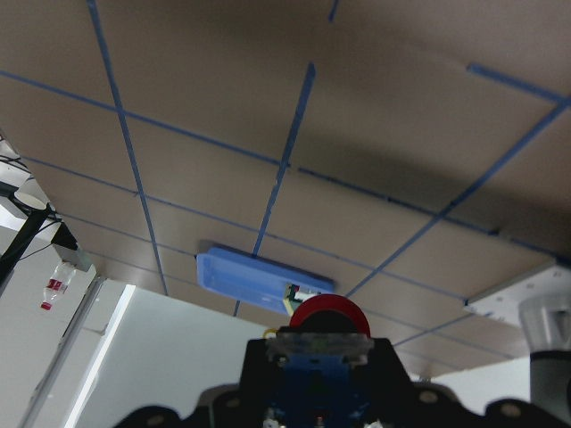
viewer distance to the surface at column 10, row 366 = 223.7 cm
camera range to the surface at column 101, row 406 = 221.1 cm
depth of the surface at column 276, row 166 = 60.0 cm
the surface at column 540, row 396 z distance from camera = 64.7 cm
the surface at column 398, row 266–the surface at column 101, row 406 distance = 208.6 cm
